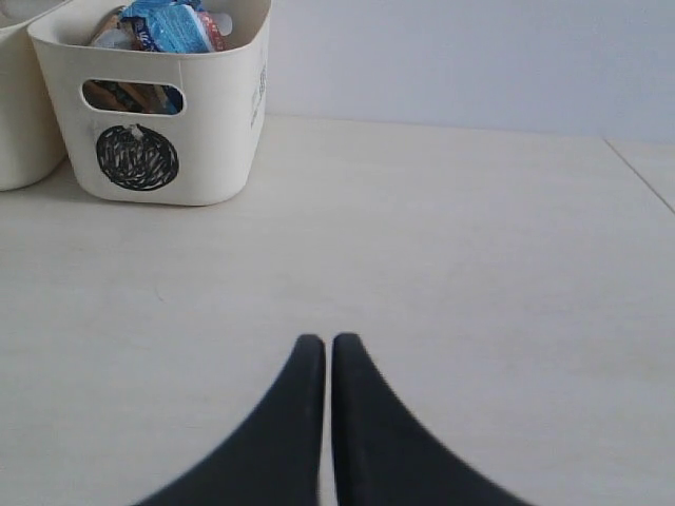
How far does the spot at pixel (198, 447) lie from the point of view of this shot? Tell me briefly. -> 28.7 centimeters.
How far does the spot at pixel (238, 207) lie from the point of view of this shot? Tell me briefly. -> 48.3 centimeters.
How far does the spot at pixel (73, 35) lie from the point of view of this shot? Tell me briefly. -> 47.6 centimeters.
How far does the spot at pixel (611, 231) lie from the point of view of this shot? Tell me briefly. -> 49.3 centimeters.
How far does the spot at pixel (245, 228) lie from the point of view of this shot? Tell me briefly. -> 45.8 centimeters.
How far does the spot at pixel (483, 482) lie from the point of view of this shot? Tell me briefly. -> 6.5 centimeters.
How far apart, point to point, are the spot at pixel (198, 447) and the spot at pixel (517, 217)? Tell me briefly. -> My estimate is 35.4 centimeters.
